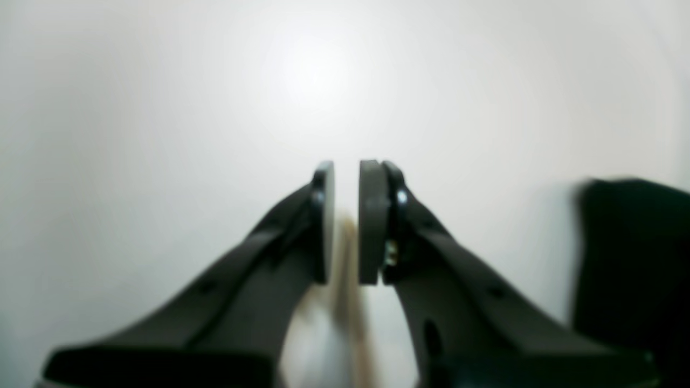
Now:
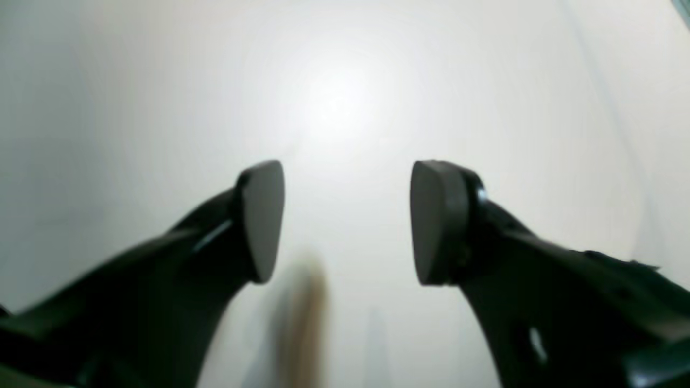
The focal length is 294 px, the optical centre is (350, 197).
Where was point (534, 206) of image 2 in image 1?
[523, 132]
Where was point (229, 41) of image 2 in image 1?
[17, 29]
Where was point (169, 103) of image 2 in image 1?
out of view
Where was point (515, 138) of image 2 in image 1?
[477, 39]
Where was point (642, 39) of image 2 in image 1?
out of view
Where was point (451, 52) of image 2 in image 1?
out of view
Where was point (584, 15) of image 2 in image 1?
out of view
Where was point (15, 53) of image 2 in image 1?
out of view
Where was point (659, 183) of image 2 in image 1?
out of view
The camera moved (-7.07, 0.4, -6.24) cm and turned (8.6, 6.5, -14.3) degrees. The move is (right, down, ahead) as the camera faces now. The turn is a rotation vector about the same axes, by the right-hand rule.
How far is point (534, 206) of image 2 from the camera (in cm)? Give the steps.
In image 1: (523, 132)
Lens distortion: small
Without the rotation = (523, 132) rotated by (-8.6, -6.5, 14.3) degrees = (484, 217)
Parallax in x = 484 - 534 = -50 px
Pixels from centre = 484 - 350 = 134 px
Depth = (focal length * move right - pixels from centre * move ahead) / parallax = (294 * (-7.07) - 134 * (-6.24)) / (-50) = (-2078.58 - (-836.16)) / (-50) = -1242.42 / (-50) = 24.8 cm
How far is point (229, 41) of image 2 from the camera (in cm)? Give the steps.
In image 1: (17, 29)
Lens distortion: too large to triangulate
Estimated depth ~ 19.2 cm
